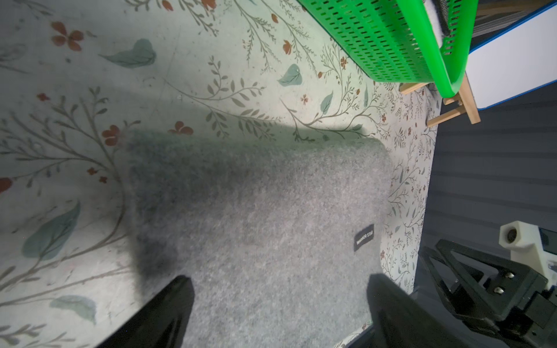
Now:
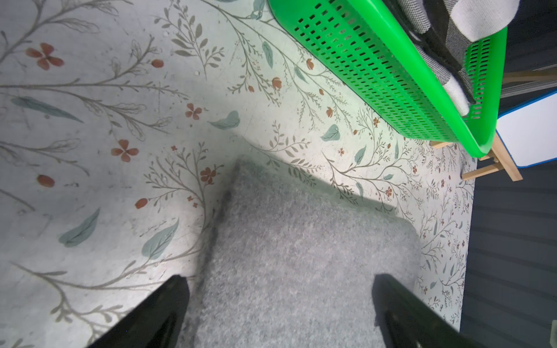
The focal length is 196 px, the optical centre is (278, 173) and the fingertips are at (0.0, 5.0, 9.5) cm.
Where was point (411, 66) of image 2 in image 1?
out of view
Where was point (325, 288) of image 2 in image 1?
[297, 244]
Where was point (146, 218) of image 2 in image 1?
[18, 206]
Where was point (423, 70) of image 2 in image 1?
out of view
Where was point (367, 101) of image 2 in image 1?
[334, 35]
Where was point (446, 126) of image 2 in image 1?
[419, 62]
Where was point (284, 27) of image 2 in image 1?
out of view
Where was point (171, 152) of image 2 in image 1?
[38, 104]
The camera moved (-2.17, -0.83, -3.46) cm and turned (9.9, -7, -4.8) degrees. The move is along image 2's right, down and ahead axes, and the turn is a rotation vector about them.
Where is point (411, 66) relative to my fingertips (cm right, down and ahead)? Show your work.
Match in image 1: out of view, so can't triangulate
Depth ≈ 15.0 cm
Right of the camera ≈ 10.2 cm
Down from the camera ≈ -7.7 cm
From the fingertips = (right, down, depth) - fingertips = (10.2, -7.7, 15.0) - (0.0, 5.0, 9.5) = (10.2, -12.7, 5.5) cm
Between the fingers? no
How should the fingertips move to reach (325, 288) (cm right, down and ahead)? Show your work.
Match in image 1: (297, 244)
Lens distortion: small
Without the rotation = (297, 244) rotated by (-9.9, 7, 4.8) degrees = (316, 290)
Shift in x = 316 - 325 = -9 px, too small to triangulate
Depth ≈ 19.2 cm
Right of the camera ≈ 4.6 cm
Down from the camera ≈ 10.6 cm
From the fingertips = (right, down, depth) - fingertips = (4.6, 10.6, 19.2) - (0.0, 5.0, 9.5) = (4.6, 5.6, 9.7) cm
Between the fingers? no
